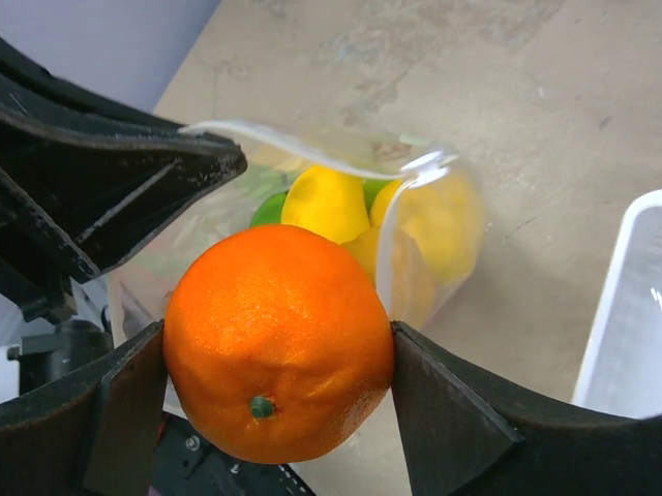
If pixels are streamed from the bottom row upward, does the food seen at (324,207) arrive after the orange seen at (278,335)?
yes
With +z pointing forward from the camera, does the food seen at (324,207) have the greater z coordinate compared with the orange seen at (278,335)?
yes
